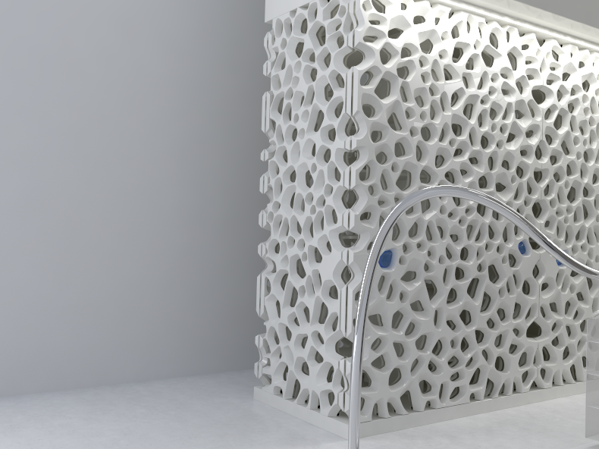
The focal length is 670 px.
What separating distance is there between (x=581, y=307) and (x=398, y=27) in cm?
307

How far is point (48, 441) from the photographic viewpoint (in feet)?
14.3

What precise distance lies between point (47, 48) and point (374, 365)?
12.1 feet

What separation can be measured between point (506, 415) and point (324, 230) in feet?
6.82

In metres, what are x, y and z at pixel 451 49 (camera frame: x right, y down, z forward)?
(1.15, -1.32, 5.04)

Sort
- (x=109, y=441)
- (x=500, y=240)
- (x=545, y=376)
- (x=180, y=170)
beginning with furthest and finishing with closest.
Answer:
(x=180, y=170), (x=545, y=376), (x=500, y=240), (x=109, y=441)

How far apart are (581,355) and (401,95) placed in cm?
298

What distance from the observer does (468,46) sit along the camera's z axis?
5.16 m

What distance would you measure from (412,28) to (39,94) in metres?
3.06

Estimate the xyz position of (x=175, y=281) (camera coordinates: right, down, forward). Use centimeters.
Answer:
(-115, 52, 625)

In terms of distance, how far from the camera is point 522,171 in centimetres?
570

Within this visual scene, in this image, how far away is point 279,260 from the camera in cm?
528

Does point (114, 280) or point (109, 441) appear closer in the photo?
point (109, 441)

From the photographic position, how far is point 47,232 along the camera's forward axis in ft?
18.4

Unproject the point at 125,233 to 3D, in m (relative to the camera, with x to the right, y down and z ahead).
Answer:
(-1.54, 0.08, 5.97)

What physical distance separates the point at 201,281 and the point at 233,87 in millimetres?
1899

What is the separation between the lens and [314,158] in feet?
16.2

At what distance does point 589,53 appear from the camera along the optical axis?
6.04 meters

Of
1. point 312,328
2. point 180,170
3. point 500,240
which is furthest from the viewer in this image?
point 180,170

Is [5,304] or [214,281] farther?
[214,281]

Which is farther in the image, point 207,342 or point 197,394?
point 207,342

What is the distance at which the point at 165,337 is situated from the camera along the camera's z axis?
6.20m

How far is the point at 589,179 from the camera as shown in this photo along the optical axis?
19.9 ft
